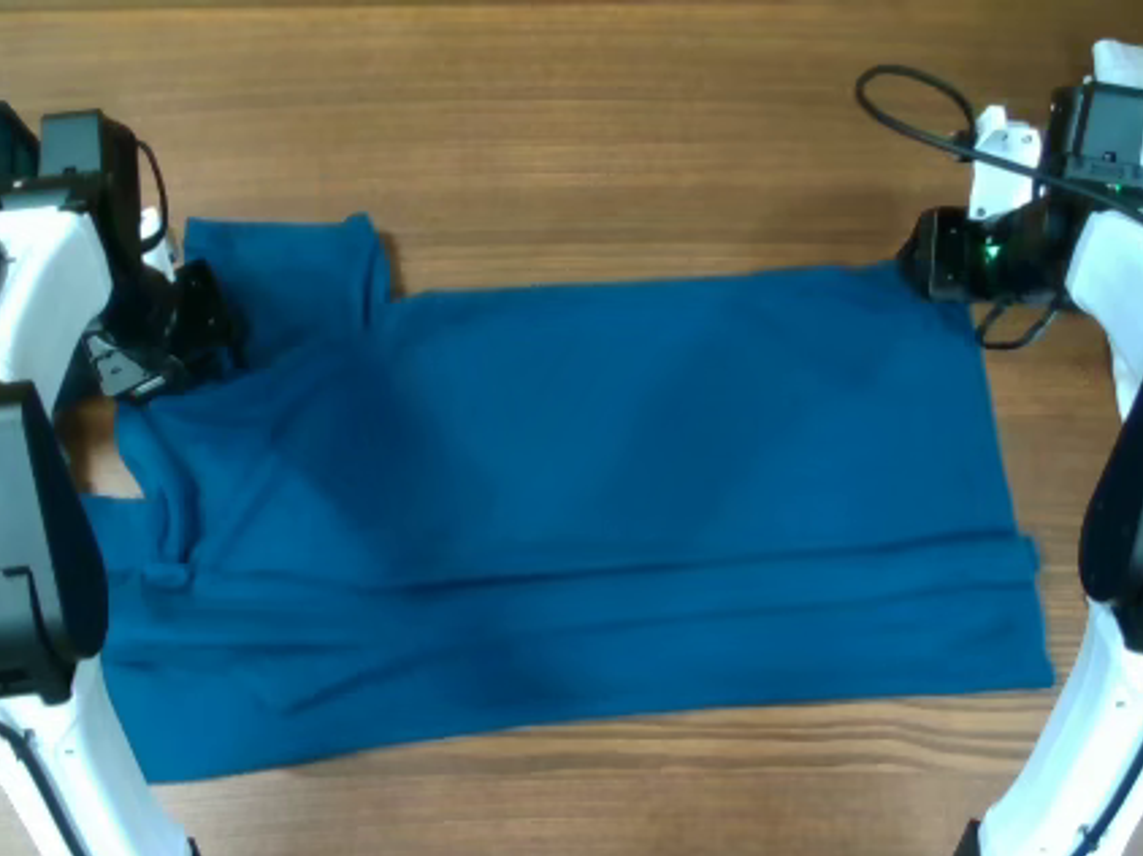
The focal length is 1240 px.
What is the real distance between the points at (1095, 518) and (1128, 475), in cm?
3.5
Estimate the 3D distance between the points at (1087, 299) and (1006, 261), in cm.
15.8
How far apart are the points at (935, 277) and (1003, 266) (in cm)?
5.2
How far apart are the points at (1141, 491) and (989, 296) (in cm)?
38.7
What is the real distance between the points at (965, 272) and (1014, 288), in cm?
4.7
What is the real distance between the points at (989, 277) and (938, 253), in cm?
4.1
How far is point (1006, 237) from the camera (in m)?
0.844
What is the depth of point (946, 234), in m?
0.884
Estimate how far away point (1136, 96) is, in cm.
76.4
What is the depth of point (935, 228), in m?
0.881
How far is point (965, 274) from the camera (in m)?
0.890
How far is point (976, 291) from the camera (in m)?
0.894
